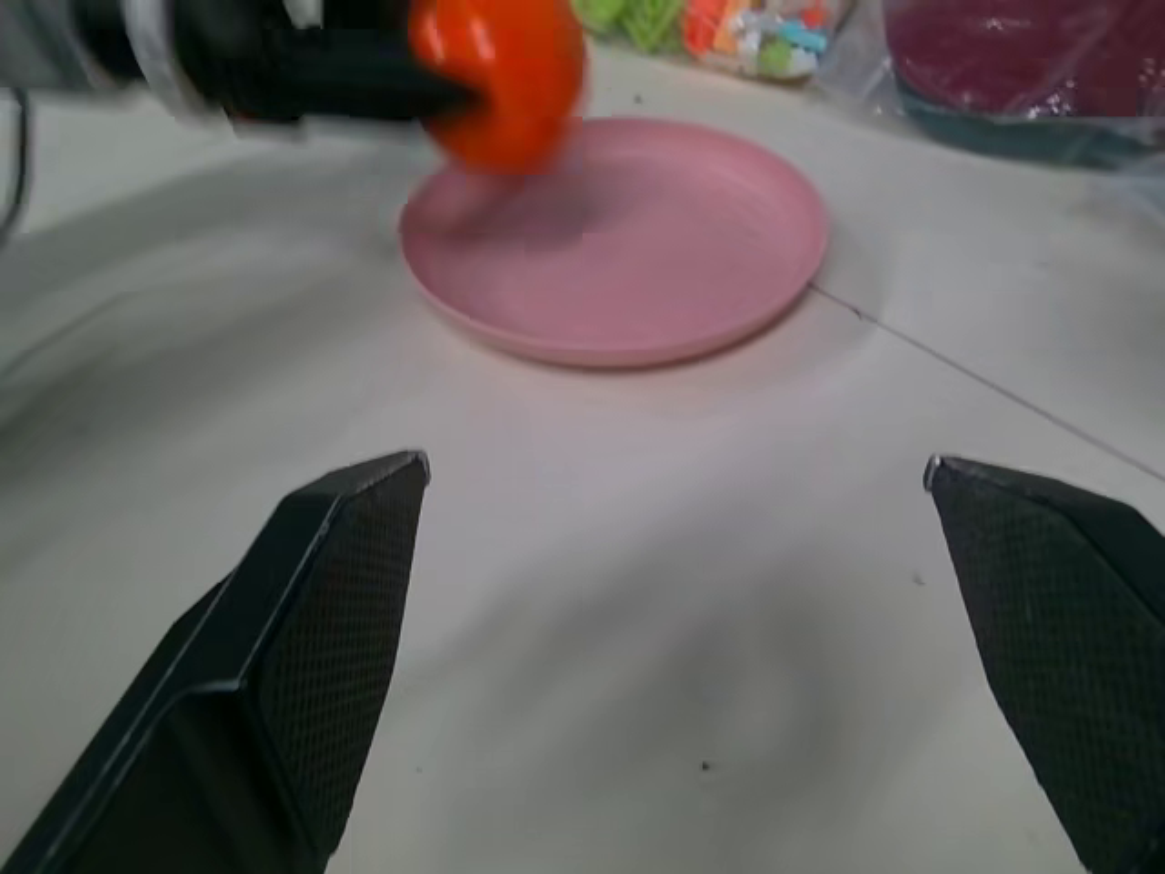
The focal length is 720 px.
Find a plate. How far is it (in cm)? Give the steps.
Pixel: (638, 246)
Edge pixels: (401, 243), (827, 243)
Size in pixels = 827 - 401 = 426 px
True size ~ 19.5 cm
Depth = focal length * true size / size in pixels = 720 * 19.5 / 426 = 33.0 cm
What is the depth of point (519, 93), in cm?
24.8
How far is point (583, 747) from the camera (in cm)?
18.5
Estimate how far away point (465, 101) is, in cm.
24.5
